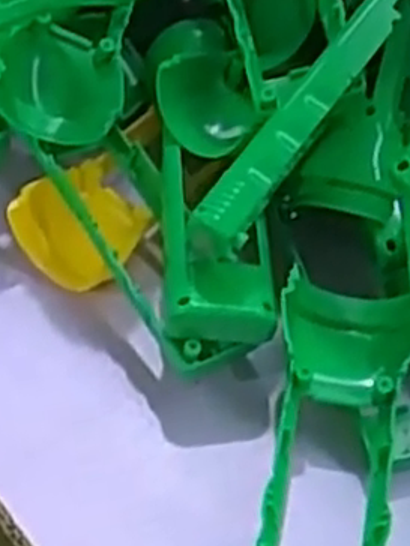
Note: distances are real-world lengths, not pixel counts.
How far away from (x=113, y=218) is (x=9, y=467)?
0.12 metres

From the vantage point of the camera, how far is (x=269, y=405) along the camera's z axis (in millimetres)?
392

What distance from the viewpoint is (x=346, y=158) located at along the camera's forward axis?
0.39 m

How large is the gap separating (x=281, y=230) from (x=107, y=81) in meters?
0.10

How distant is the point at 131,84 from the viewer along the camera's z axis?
0.47 m

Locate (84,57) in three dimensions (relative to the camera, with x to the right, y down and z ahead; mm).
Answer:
(-50, -90, 423)

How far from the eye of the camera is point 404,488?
36.8 cm

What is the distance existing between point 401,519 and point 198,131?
0.559ft

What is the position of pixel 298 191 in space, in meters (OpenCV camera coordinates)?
(0.036, -0.032, 0.398)

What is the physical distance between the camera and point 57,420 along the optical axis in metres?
0.39

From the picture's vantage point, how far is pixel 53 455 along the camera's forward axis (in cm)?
38.4

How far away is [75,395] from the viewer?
0.40 metres

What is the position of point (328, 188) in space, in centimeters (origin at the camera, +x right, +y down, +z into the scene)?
(4.8, -3.3, 39.5)

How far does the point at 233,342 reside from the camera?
0.37 meters

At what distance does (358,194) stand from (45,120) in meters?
0.13

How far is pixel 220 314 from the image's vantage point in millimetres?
362
